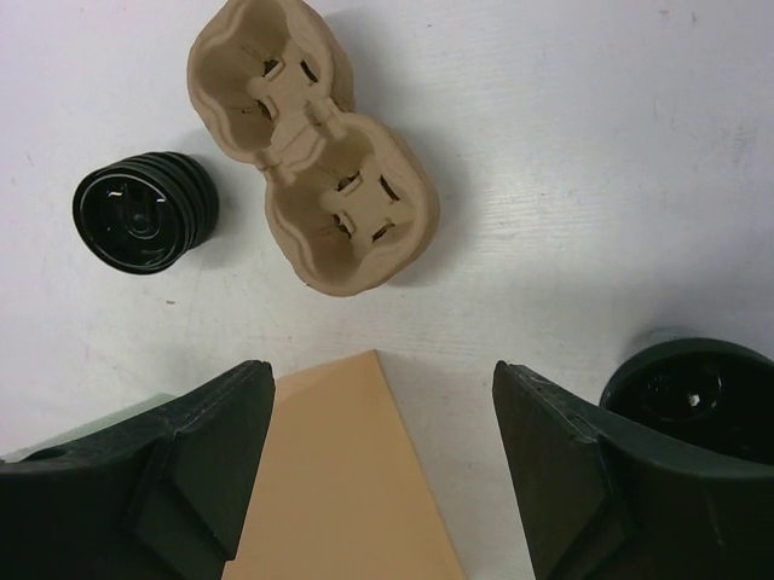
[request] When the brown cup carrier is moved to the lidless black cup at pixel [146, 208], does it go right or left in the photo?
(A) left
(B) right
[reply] A
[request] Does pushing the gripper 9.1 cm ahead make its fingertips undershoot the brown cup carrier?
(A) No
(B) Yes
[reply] B
